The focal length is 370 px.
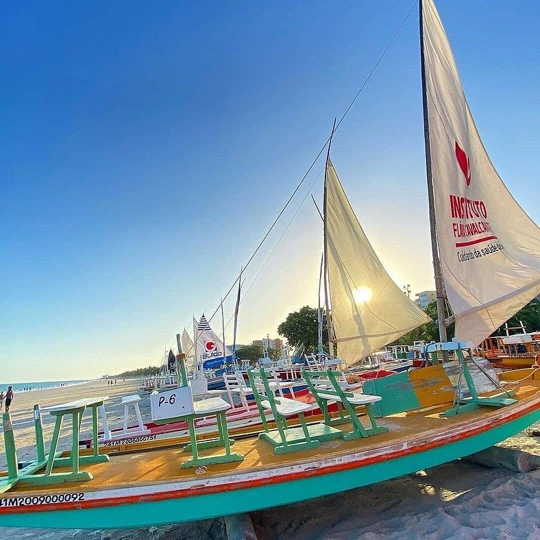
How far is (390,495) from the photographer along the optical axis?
515 cm

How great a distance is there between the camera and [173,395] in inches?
158

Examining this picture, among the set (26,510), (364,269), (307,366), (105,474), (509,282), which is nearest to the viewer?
(26,510)

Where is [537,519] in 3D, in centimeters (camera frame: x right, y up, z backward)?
(292, -273, -410)

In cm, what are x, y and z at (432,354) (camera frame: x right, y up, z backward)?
(314, -164, -726)

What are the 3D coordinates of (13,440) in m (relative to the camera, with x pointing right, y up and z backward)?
(-2.56, -1.71, -3.74)

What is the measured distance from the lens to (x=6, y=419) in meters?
3.61

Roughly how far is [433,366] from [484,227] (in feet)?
12.5

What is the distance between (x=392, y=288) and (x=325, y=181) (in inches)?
186

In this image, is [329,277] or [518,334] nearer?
[518,334]

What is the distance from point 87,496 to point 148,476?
0.61m

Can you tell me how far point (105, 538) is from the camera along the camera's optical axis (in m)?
5.16

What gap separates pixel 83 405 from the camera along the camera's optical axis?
4039 millimetres

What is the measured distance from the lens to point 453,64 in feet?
31.0

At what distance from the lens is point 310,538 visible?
14.0 ft

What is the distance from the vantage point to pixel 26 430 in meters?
17.7

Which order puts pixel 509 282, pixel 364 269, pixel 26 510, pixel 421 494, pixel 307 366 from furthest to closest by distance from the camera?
1. pixel 307 366
2. pixel 364 269
3. pixel 509 282
4. pixel 421 494
5. pixel 26 510

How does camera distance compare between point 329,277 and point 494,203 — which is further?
point 329,277

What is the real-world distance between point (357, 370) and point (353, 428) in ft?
46.8

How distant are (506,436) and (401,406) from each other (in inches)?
54.2

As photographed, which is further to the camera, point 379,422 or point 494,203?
point 494,203

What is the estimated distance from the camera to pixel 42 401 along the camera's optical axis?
139 feet

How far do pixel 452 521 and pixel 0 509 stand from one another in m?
4.66
